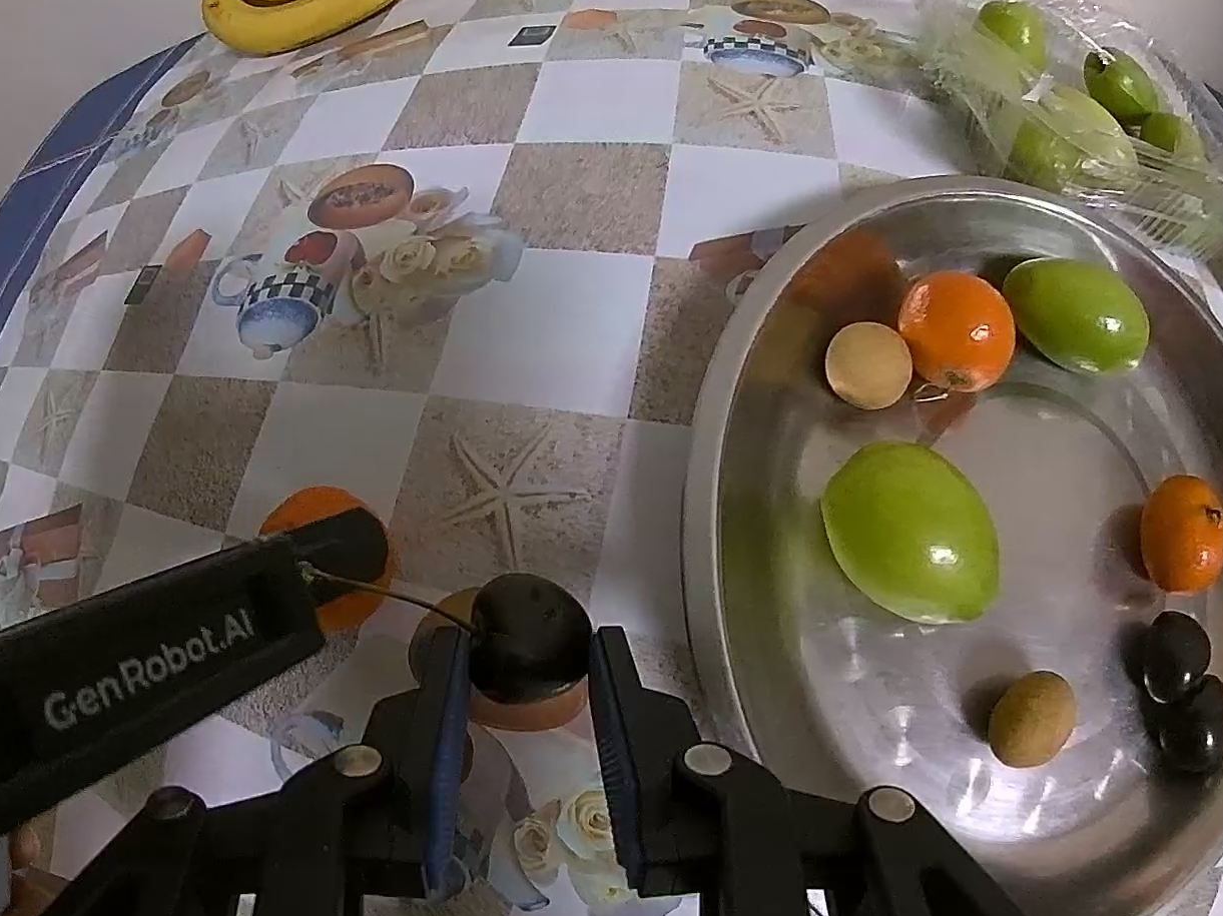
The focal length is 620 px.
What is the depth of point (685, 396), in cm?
18.0
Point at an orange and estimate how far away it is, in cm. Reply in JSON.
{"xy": [956, 321], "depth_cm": 13.5}
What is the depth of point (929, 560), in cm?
11.8
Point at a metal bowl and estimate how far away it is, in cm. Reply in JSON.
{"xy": [844, 697], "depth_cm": 13.9}
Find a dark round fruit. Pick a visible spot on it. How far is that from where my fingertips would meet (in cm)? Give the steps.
Where the fingertips would meet: at (527, 657), depth ≈ 12.9 cm
Dark round fruit: at (533, 647), depth ≈ 12.2 cm
Forward = object depth − fingertip depth = 12.2 − 12.9 = -0.7 cm
Right of the fingertips ≈ 0.1 cm
Down from the fingertips ≈ -0.4 cm
Total distance = √(forward² + right² + down²) = √((-0.7)² + 0.1² + (-0.4)²) = 0.8 cm
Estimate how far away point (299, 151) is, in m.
0.272
